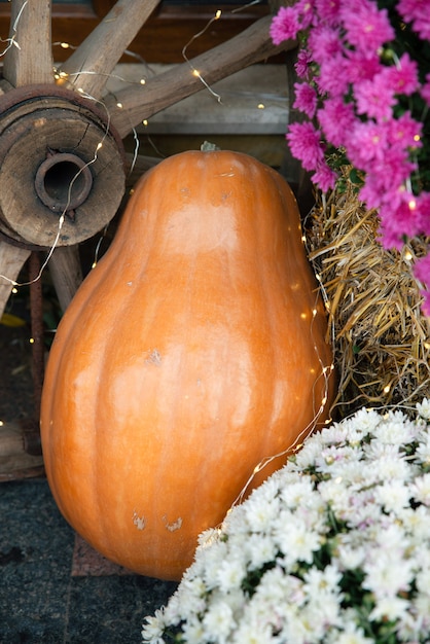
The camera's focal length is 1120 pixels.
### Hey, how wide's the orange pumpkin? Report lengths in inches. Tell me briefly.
The orange pumpkin: about 13 inches.

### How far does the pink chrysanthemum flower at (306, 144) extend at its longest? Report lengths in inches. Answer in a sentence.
It comes to about 2 inches.

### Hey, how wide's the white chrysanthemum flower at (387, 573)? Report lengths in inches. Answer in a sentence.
I'd estimate 2 inches.

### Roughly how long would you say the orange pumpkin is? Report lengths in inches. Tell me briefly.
Looks like 19 inches.

